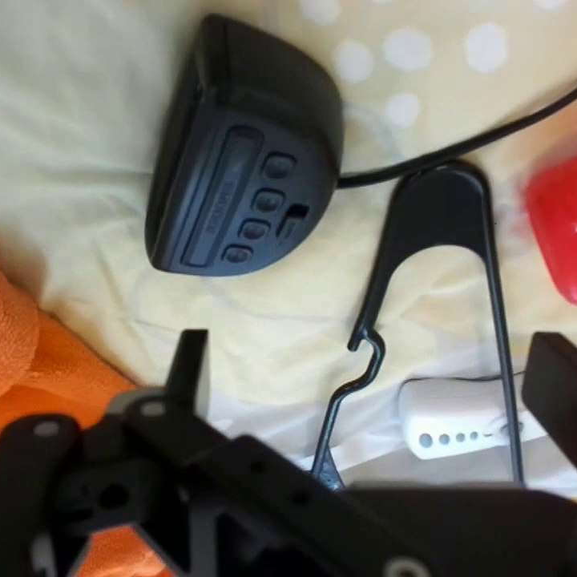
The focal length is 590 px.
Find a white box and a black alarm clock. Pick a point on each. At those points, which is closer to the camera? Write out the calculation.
White box: at (459, 417), depth ≈ 35.7 cm
Black alarm clock: at (251, 176), depth ≈ 20.6 cm
Depths: 20.6 < 35.7
Closer to the camera: black alarm clock
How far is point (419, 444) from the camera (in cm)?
37.6
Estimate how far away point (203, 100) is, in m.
0.187
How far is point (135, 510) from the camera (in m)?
0.115
